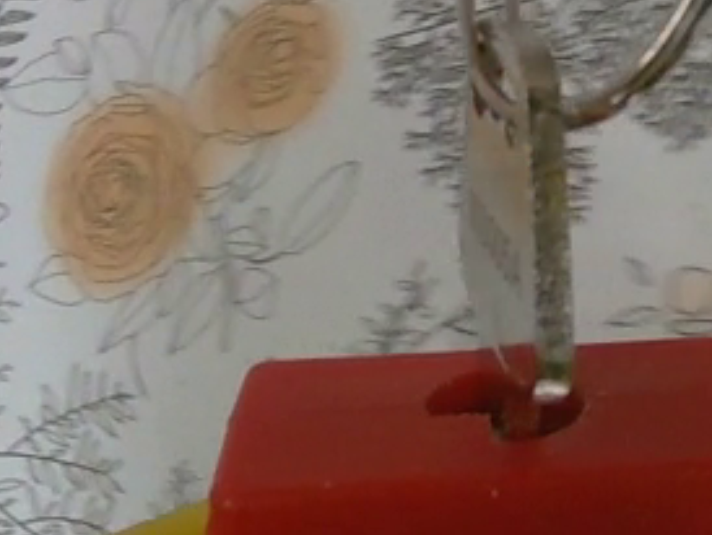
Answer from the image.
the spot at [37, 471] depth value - 210 millimeters
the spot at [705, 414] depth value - 67 millimeters
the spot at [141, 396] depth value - 197 millimeters
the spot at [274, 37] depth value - 191 millimeters
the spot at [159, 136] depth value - 203 millimeters
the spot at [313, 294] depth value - 179 millimeters
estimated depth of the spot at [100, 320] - 206 millimeters
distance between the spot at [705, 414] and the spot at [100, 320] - 157 millimeters
